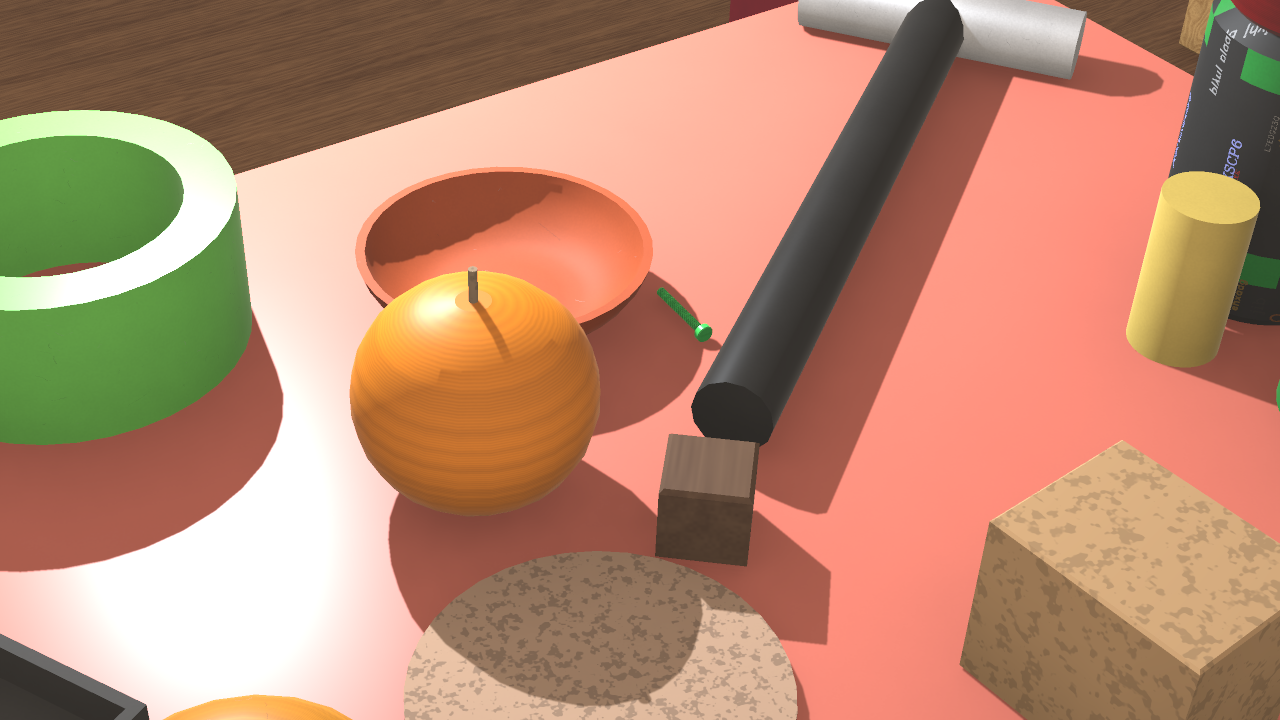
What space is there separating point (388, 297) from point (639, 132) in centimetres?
16.0

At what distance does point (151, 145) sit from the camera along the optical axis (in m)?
0.558

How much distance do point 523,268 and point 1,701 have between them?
0.221 metres

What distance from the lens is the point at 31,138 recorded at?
55.9cm

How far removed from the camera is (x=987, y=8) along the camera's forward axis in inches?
27.62

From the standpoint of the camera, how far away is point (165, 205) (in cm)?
56.6

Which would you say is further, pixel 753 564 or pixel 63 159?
pixel 63 159

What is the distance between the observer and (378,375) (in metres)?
0.471

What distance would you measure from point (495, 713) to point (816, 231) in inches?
8.07

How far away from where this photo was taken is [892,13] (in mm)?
710

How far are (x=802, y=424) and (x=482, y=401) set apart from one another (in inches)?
4.63

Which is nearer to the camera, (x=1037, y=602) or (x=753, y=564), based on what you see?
(x=1037, y=602)

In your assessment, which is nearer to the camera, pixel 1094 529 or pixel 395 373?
pixel 1094 529

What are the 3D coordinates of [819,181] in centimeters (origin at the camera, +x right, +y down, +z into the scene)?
(6.0, -5.9, 60.3)

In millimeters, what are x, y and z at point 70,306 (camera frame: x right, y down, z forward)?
(-155, -15, 493)

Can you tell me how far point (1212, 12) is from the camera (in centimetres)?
55.2

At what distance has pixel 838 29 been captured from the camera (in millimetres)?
725

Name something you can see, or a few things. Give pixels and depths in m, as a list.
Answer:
- bolt [686, 316]: 0.572 m
- bowl [510, 237]: 0.600 m
